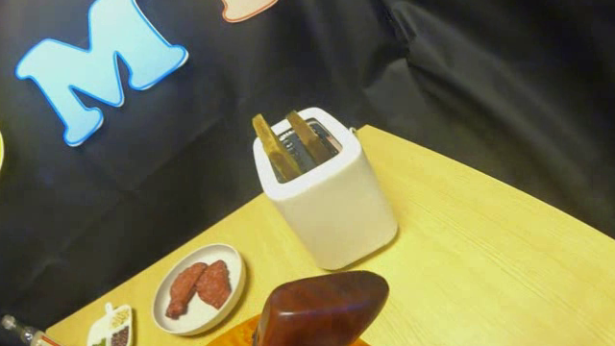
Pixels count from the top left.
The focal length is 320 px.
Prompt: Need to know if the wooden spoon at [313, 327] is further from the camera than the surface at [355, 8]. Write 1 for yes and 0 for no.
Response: 0

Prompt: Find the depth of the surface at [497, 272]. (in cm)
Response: 26.5cm

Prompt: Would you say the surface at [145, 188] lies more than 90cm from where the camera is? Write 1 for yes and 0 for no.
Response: 0

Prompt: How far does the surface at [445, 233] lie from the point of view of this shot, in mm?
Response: 345mm

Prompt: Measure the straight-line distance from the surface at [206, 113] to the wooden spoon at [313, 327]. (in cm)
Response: 68.7cm

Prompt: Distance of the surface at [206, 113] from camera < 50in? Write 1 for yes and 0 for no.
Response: 1

